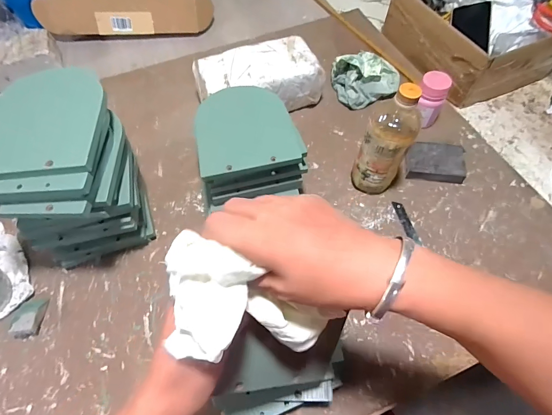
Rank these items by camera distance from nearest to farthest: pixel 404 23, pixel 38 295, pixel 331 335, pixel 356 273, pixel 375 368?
pixel 356 273, pixel 331 335, pixel 375 368, pixel 38 295, pixel 404 23

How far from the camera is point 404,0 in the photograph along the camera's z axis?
73.2 cm

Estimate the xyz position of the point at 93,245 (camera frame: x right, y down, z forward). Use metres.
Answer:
(-0.290, 0.060, 0.501)

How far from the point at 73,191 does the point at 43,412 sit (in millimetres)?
315

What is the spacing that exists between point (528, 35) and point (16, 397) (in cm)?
108.9

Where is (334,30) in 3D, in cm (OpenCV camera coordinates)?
(14.9, -45.1, 80.2)

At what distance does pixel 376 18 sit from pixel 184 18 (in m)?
0.510

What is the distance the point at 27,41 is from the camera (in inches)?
29.06

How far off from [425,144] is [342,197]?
7.50 inches

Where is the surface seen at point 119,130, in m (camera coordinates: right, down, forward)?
(-0.221, -0.108, 0.445)

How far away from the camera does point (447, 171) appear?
0.573 metres

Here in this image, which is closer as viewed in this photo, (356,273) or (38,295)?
(356,273)

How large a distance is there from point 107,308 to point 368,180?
0.470 m

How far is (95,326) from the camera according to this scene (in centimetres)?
47.4

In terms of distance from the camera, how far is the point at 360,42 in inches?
30.53

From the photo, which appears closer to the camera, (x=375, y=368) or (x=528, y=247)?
(x=375, y=368)

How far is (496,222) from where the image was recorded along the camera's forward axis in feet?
1.777

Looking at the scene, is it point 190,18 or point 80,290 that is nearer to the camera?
point 80,290

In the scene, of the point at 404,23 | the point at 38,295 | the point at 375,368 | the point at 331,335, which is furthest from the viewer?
the point at 404,23

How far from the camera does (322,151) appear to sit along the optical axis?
2.063 feet

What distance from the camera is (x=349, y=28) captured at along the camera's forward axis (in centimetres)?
80.7

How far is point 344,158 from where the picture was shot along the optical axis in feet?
2.042

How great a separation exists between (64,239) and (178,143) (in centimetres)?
28.2
